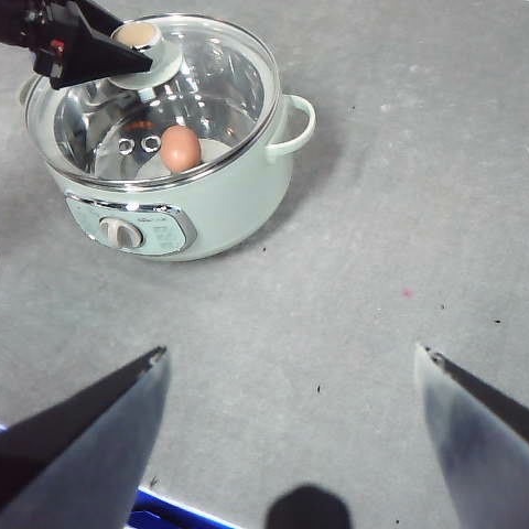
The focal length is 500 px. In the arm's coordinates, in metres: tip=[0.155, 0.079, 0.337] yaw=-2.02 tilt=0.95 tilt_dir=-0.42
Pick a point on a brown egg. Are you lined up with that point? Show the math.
Brown egg: pixel (181, 147)
Going straight down, the gripper lands at: (314, 513)
Offset right in the picture ≈ -0.133 m
Offset up in the picture ≈ 0.322 m
Picture right, in the arm's axes = (cos(yaw), sin(yaw)) = (cos(-2.02), sin(-2.02)) = (-0.434, -0.901)
Picture up, in the arm's axes = (-sin(yaw), cos(yaw)) = (0.901, -0.434)
Move = offset right × picture right + offset up × picture up = -0.133 × (-0.434, -0.901) + 0.322 × (0.901, -0.434) = (0.348, -0.020) m
New position = tip + move = (0.155, 0.079) + (0.348, -0.020) = (0.503, 0.059) m
Distance to move = √(0.348² + (-0.020)²) = 0.349 m
Lined up (within 0.02 m)? 0.349 ≥ 0.02, so no
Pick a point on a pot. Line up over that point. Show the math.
Pot: pixel (228, 198)
Going straight down, the gripper lands at: (314, 513)
Offset right in the picture ≈ -0.077 m
Offset up in the picture ≈ 0.246 m
Picture right, in the arm's axes = (cos(yaw), sin(yaw)) = (cos(-2.02), sin(-2.02)) = (-0.434, -0.901)
Picture up, in the arm's axes = (-sin(yaw), cos(yaw)) = (0.901, -0.434)
Move = offset right × picture right + offset up × picture up = -0.077 × (-0.434, -0.901) + 0.246 × (0.901, -0.434) = (0.255, -0.037) m
New position = tip + move = (0.155, 0.079) + (0.255, -0.037) = (0.410, 0.042) m
Distance to move = √(0.255² + (-0.037)²) = 0.258 m
Lined up before the move (within 0.02 m)? 0.258 ≥ 0.02, so no
